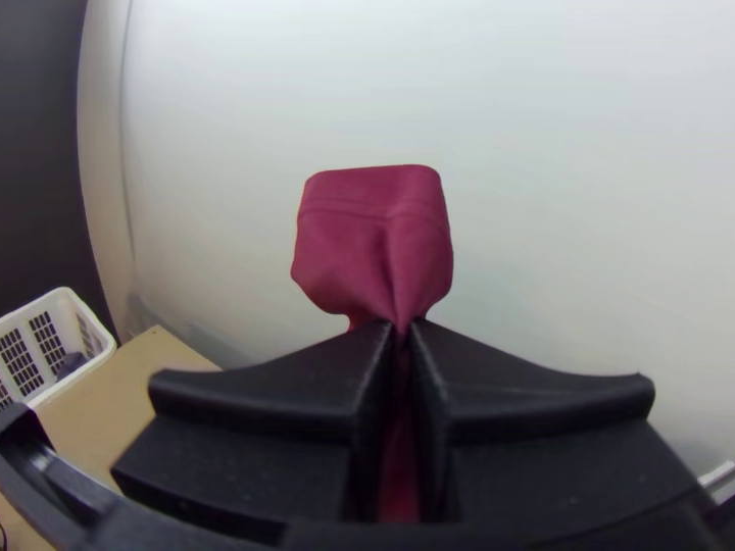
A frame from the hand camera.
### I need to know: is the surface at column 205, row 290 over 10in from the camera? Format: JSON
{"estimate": true}

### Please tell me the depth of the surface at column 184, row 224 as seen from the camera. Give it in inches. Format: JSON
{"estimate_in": 29.1}

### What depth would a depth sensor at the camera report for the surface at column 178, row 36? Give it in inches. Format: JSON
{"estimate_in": 21.7}

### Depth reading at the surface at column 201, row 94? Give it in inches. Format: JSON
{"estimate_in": 22.5}

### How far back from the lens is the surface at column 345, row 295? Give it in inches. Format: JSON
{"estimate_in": 4.2}

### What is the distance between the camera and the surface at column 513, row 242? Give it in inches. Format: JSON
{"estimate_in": 16.8}

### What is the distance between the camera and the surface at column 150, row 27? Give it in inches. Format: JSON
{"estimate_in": 23.0}

